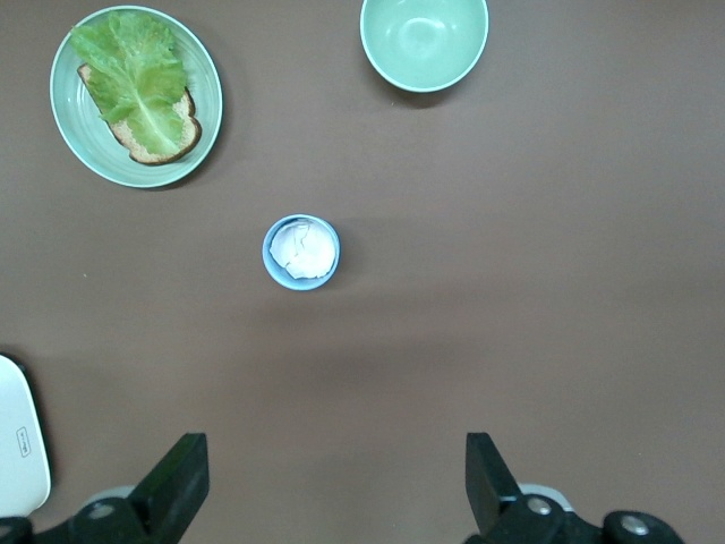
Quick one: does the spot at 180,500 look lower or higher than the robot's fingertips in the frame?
Lower.

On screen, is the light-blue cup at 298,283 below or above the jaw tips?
Above.

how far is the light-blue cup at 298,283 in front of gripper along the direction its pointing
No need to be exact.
13 inches.

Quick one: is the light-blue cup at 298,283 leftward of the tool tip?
Yes.

